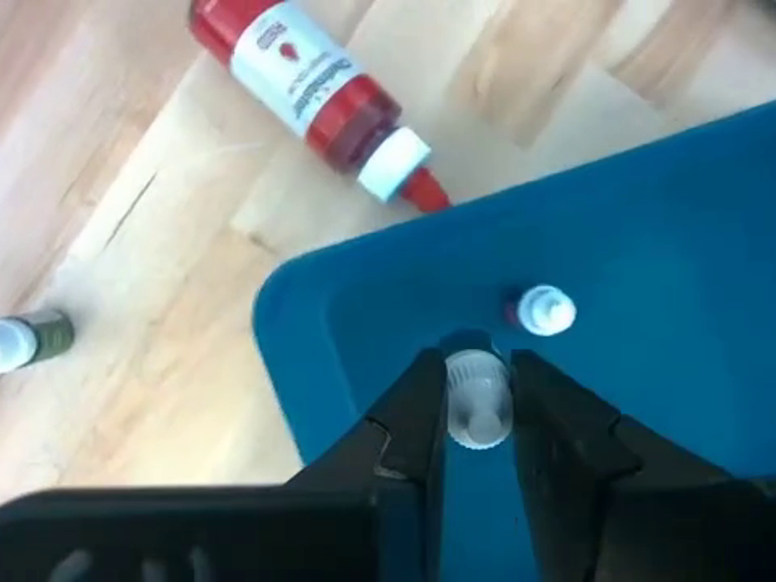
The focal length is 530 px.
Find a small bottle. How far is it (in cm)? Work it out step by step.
Location: (298, 71)
Edge pixels: (294, 131), (356, 65)
Apparent size = sqrt((356 - 294)^2 + (131 - 65)^2) = 91 px
Actual size ≈ 3.2 cm
Depth = focal length * actual size / apparent size = 530 * 3.2 / 91 = 18.6 cm
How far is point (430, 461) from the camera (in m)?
0.06
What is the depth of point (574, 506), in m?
0.07
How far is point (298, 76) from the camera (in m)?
0.18
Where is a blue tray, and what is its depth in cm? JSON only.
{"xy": [747, 244], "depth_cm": 22.9}
